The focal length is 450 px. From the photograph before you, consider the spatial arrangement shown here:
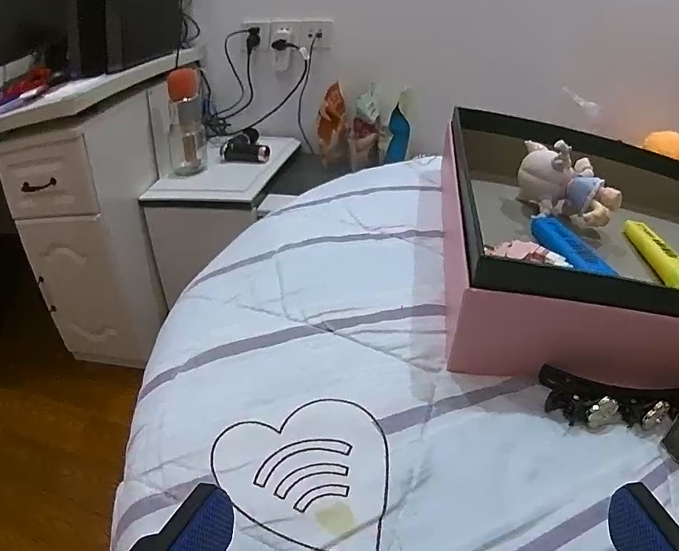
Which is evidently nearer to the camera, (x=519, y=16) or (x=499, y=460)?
(x=499, y=460)

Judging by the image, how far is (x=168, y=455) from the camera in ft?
0.504

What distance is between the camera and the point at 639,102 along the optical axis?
979 mm

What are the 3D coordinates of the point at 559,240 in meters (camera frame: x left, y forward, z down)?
(-0.135, 0.259, -0.026)

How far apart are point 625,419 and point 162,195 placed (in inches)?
40.86

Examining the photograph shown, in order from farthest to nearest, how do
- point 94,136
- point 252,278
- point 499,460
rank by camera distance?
point 94,136, point 252,278, point 499,460

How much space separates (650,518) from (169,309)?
1270 millimetres

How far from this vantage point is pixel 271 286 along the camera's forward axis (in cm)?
23.6

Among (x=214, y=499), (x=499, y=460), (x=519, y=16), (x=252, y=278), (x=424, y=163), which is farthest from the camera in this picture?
(x=519, y=16)

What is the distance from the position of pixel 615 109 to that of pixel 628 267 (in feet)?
3.364

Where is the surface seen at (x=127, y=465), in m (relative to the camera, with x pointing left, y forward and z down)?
(0.088, 0.157, 0.070)

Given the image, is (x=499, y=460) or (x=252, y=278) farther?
(x=252, y=278)

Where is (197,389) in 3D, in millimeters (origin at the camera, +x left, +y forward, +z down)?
(60, 179, 45)

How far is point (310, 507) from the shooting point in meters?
0.136

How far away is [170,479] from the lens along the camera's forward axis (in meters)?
0.146

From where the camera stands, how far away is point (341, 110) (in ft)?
3.650

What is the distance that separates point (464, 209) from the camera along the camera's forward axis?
21.1cm

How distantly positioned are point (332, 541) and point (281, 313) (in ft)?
0.379

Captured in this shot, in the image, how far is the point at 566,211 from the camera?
0.970ft

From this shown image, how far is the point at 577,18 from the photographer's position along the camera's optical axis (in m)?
0.915

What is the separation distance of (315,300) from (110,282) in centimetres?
91.9

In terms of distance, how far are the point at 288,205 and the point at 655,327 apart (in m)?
0.246

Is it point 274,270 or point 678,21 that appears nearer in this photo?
point 274,270
